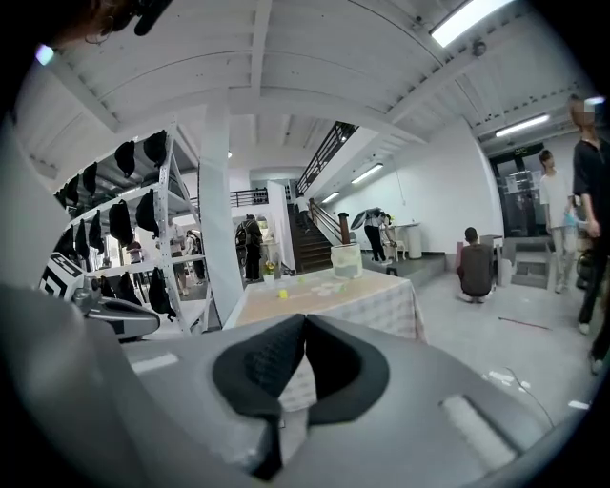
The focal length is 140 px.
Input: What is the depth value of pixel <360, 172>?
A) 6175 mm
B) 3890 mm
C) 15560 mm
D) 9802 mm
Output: B) 3890 mm
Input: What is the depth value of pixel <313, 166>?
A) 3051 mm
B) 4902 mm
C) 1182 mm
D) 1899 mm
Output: B) 4902 mm
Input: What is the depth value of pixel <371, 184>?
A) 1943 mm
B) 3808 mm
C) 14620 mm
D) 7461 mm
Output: B) 3808 mm
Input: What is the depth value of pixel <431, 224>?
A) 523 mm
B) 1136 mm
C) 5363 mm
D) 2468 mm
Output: D) 2468 mm
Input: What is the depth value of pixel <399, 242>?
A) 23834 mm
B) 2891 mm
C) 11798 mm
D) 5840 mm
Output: B) 2891 mm
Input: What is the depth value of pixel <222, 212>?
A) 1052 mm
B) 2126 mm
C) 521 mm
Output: A) 1052 mm
